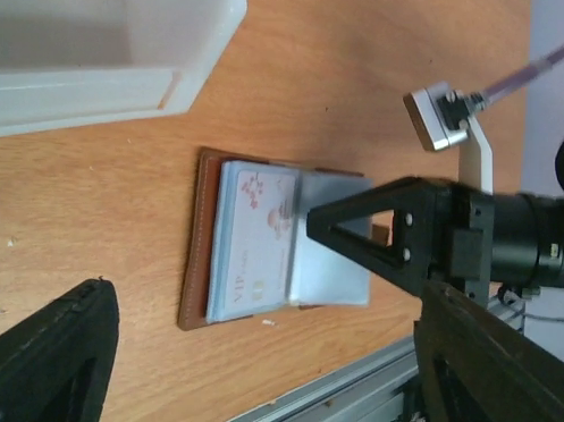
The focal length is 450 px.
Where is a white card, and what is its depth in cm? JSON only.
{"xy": [262, 229], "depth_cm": 28.2}
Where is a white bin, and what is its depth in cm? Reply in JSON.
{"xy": [48, 20], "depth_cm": 19.6}
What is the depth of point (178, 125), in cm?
24.9
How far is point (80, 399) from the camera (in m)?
0.08
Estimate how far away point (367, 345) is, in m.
0.40
